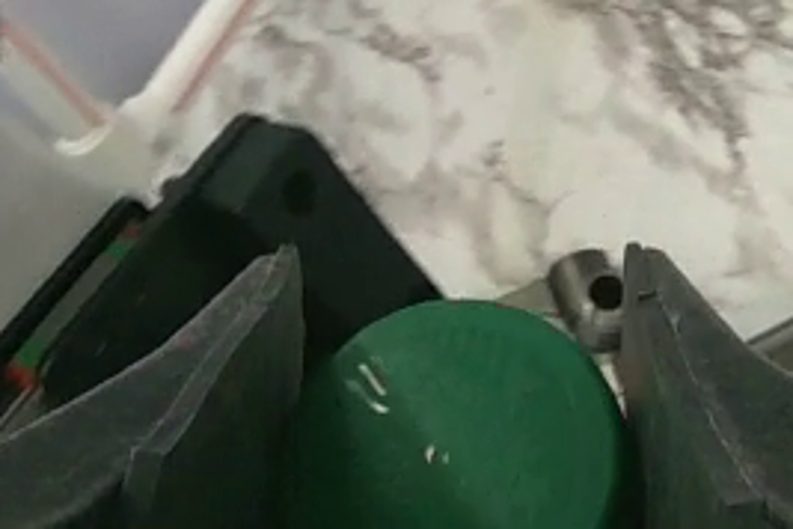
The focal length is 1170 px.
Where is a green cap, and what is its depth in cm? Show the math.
Location: (458, 491)
Opposite edges: (289, 497), (634, 497)
Size in the image = 634 - 289 = 345 px
Actual size ~ 3.6 cm
Distance from the camera = focal length * actual size / size in the image = 1170 * 3.6 / 345 = 12.2 cm
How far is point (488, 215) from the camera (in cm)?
59.0
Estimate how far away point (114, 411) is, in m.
0.094
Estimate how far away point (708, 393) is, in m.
0.097
